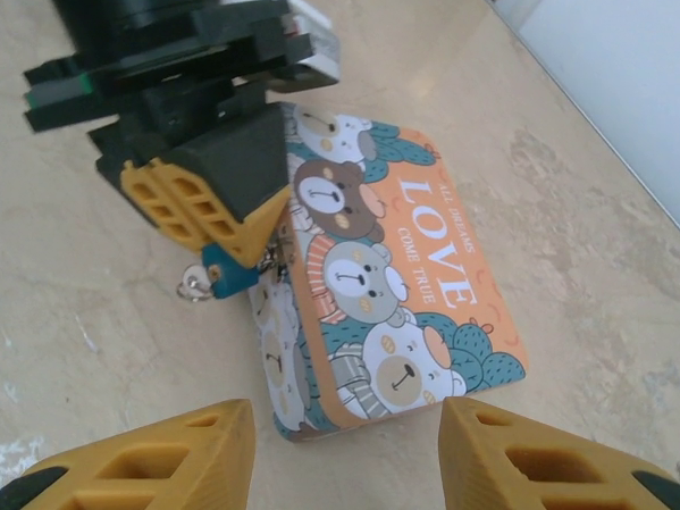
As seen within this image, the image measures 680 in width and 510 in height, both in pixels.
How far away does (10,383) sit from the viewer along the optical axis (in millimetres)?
216

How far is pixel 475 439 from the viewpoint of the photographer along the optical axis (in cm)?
7.3

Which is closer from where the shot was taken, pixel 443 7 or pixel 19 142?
pixel 19 142

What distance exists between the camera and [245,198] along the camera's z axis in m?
0.176

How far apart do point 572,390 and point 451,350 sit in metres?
0.184

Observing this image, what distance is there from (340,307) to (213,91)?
105 mm

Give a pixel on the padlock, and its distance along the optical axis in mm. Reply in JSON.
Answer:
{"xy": [229, 275], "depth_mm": 197}

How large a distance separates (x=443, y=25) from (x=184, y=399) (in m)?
0.521

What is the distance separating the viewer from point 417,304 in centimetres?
22.9

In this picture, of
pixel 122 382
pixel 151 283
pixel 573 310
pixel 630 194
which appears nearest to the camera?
pixel 122 382

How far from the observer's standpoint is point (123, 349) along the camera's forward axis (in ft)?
0.793

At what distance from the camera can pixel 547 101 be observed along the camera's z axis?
21.95 inches

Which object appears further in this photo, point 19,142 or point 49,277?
point 19,142

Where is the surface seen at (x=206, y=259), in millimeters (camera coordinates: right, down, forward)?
(-59, 2, 196)

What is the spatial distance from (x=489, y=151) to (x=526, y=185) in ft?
0.166

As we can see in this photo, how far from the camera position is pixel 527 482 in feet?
0.201

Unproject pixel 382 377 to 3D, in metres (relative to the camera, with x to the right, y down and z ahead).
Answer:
(0.019, 0.055, 0.201)

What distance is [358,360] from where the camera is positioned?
0.651 ft
